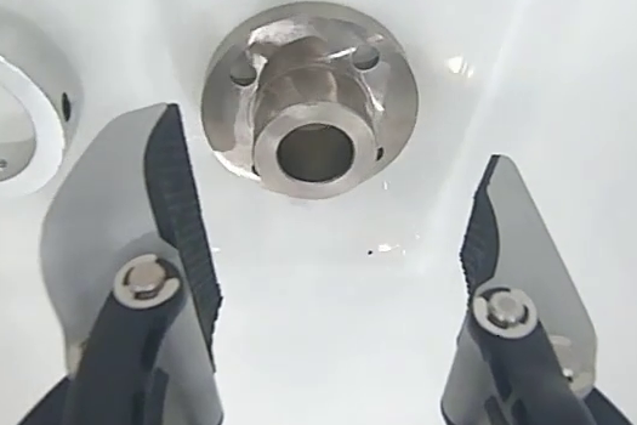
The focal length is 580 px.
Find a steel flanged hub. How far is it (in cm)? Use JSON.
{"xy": [296, 107], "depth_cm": 13.1}
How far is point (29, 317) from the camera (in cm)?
20.3
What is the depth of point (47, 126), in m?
0.137
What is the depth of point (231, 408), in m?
0.257
